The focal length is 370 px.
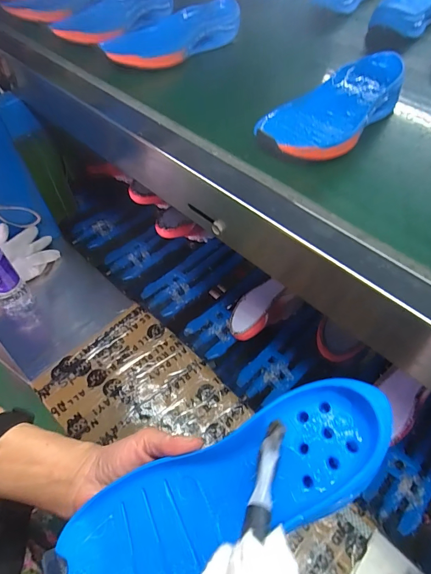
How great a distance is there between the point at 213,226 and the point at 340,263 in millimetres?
165

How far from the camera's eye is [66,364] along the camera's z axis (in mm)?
675

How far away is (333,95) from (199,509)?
458 millimetres

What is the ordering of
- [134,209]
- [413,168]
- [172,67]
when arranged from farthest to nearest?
[134,209] > [172,67] > [413,168]

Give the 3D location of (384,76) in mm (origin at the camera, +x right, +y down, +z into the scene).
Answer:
(213, -266, 460)

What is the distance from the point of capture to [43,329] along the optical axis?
0.835 m

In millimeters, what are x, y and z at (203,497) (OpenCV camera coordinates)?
(-8, 149, 255)

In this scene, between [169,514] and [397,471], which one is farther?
[397,471]

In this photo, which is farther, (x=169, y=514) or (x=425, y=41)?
(x=425, y=41)

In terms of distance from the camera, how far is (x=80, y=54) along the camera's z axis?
562mm

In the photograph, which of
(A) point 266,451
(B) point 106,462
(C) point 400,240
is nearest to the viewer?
(A) point 266,451

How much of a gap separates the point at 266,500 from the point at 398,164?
14.50 inches

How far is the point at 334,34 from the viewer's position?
1.991ft

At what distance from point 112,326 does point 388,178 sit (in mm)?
548

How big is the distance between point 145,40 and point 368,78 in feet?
1.023

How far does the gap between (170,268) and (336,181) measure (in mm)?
529

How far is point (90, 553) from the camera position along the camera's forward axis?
25.1cm

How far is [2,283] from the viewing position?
68.5cm

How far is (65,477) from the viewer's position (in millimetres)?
300

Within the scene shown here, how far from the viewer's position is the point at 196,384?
2.123 feet

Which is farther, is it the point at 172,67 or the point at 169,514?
the point at 172,67

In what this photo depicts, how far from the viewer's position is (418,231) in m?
0.341

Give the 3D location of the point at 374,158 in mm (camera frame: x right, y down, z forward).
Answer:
(179, -145, 409)
